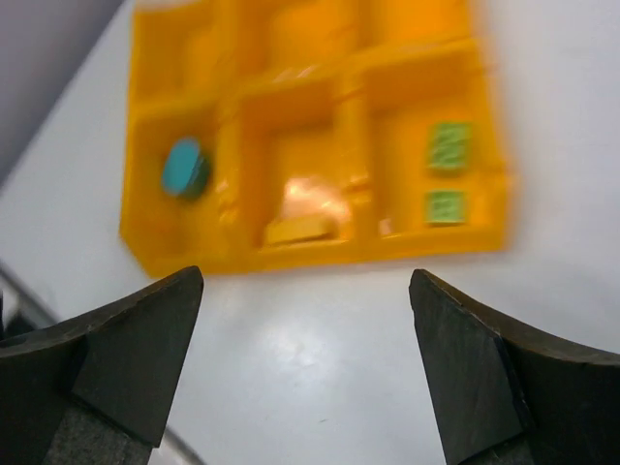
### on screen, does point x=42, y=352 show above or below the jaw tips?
Below

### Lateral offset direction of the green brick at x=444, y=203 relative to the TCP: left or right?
Right

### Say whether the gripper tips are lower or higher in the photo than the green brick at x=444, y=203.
Lower

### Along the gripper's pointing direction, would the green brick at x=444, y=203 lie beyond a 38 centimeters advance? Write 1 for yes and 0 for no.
0

